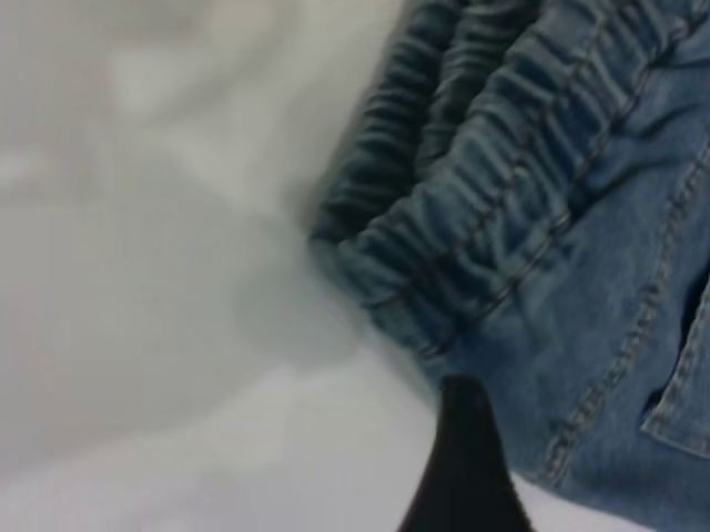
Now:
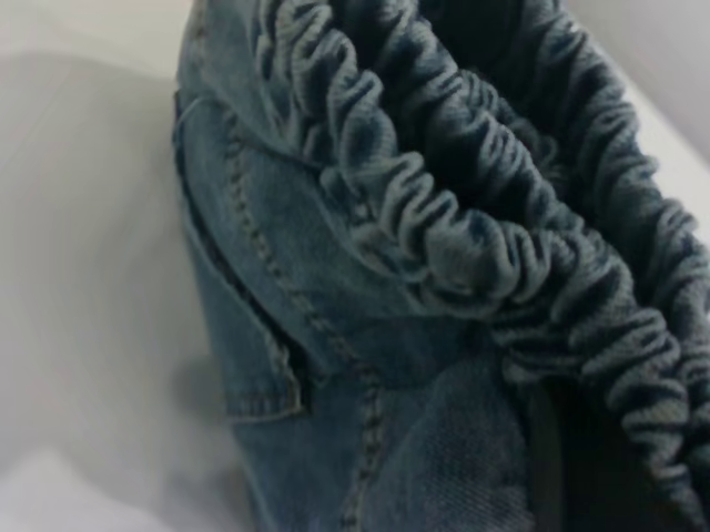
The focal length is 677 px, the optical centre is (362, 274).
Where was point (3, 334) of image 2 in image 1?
[299, 310]
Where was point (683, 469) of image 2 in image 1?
on the gripper
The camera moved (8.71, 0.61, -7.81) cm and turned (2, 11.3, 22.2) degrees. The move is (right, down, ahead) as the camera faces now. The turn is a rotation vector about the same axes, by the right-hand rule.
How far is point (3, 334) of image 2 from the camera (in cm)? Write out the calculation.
Match in image 1: (299, 310)
Lens distortion: small
Corrected for the turn = (299, 310) rotated by (-2, -11.3, -22.2) degrees = (187, 383)
Disparity in x = 187 − 3 = 184 px
Pixels from centre = 187 − 362 = -175 px
Depth = (focal length × move right − pixels from centre × move ahead) / disparity = (677 × 8.71 − (-175) × (-7.81)) / 184 = (5896.67 − 1366.75) / 184 = 4529.92 / 184 = 24.6 cm
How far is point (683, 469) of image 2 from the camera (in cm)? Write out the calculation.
Match in image 1: it moves with the camera, so can't triangulate
Depth ≈ 10.3 cm
